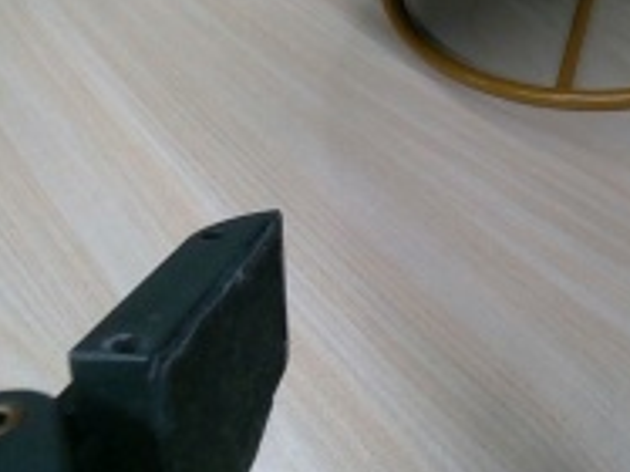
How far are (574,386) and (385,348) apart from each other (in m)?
0.046

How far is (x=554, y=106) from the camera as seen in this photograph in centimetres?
20.3

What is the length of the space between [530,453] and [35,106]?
0.210 m

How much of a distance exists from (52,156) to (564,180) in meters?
0.166

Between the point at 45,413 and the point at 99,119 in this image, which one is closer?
the point at 45,413

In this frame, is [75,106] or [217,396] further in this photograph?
[75,106]

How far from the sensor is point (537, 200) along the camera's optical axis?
18.8 centimetres

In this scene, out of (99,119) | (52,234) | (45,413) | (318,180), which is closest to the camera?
(45,413)

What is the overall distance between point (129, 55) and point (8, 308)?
10.3 cm

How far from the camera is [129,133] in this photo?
25.4 cm

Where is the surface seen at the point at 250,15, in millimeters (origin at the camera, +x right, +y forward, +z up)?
(-22, 272, 80)

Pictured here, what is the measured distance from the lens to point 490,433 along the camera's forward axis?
15.8 centimetres

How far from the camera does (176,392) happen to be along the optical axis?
67 millimetres

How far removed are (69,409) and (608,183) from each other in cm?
15.3

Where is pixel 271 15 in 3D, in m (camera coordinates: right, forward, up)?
(-0.015, 0.269, 0.080)

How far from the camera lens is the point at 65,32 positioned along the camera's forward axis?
11.82 inches

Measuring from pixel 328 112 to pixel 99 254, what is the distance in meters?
0.078

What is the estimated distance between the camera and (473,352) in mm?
170

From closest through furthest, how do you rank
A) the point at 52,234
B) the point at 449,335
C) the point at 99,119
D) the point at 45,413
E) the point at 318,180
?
the point at 45,413 → the point at 449,335 → the point at 318,180 → the point at 52,234 → the point at 99,119

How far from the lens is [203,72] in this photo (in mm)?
261

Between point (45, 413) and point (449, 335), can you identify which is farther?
point (449, 335)

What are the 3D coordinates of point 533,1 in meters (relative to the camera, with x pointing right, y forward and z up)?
(0.072, 0.231, 0.078)

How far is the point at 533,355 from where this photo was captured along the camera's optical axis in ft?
0.540
